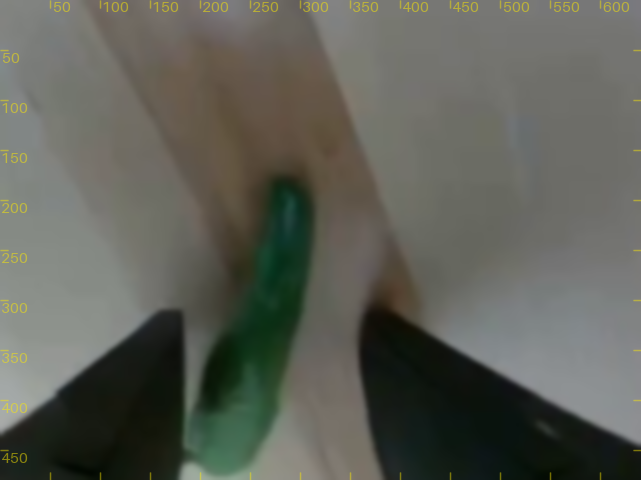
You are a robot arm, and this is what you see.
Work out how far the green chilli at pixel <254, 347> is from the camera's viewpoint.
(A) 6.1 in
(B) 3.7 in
(B) 3.7 in
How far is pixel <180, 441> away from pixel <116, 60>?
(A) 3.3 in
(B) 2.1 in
(B) 2.1 in
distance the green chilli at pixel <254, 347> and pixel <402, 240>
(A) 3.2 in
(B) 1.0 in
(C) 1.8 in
(B) 1.0 in
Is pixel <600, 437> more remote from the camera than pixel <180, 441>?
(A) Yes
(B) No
(B) No
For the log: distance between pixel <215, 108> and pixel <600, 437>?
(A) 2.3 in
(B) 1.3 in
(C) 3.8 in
(A) 2.3 in
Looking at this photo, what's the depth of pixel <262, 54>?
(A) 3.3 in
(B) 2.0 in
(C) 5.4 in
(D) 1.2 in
(A) 3.3 in
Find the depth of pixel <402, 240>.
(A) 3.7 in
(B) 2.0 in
(A) 3.7 in
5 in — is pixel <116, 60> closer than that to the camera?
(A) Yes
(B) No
(A) Yes
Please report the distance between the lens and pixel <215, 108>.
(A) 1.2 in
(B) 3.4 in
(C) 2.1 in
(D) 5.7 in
(B) 3.4 in
